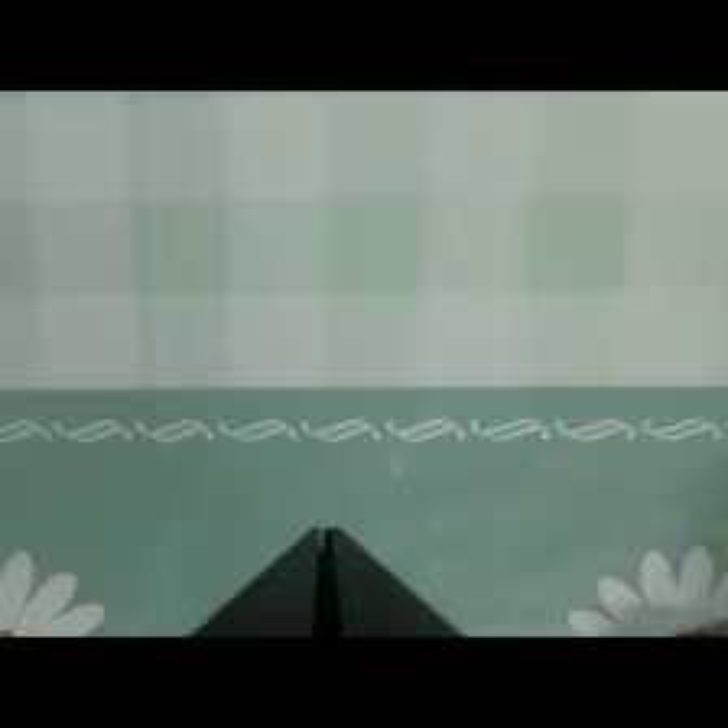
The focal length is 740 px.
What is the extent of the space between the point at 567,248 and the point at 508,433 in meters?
0.085

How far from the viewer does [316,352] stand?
335mm

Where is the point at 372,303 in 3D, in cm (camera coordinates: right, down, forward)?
(2.5, -4.5, 33.0)

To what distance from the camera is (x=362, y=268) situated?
32.7cm

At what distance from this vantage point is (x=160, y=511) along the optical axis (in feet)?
1.150

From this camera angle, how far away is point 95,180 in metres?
0.325

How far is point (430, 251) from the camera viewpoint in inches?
12.78

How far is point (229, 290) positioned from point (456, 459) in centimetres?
12.8

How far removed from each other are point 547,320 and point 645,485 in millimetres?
88

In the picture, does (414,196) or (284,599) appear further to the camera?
(414,196)

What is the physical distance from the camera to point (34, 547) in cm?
35.8

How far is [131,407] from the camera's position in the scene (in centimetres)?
34.3

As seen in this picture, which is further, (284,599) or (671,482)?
(671,482)

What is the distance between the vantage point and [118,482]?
349 millimetres

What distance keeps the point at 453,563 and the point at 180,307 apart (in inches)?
6.79

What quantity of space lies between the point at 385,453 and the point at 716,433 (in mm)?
146

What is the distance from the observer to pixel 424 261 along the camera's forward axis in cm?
32.5

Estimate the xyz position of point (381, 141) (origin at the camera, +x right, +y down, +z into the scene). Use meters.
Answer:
(0.028, -0.112, 0.318)

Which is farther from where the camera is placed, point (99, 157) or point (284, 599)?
point (99, 157)

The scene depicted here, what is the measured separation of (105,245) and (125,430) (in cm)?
8.4

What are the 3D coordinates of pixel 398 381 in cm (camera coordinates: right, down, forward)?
(3.7, -1.0, 33.6)
